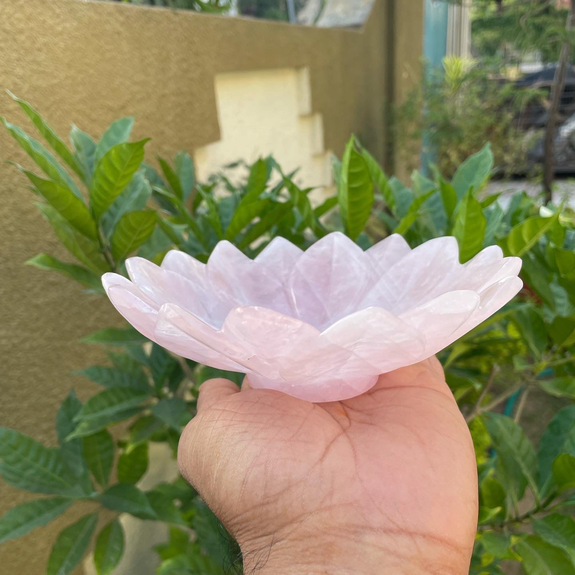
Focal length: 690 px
The Euclidean distance from the surface at column 383, row 389 to the bowl base at column 316, row 388 measures 5.1 cm.
From where the picture was taken, the bowl base is about 26.8 cm away.
In camera coordinates, the surface at column 247, row 418 has a depth of 28.0 cm.
Measured from the camera, the surface at column 274, row 209 sits behind the surface at column 383, row 389 by 7.7 cm.
As the crow flies, the surface at column 274, row 209 to the surface at column 390, row 337 is 16.2 cm.
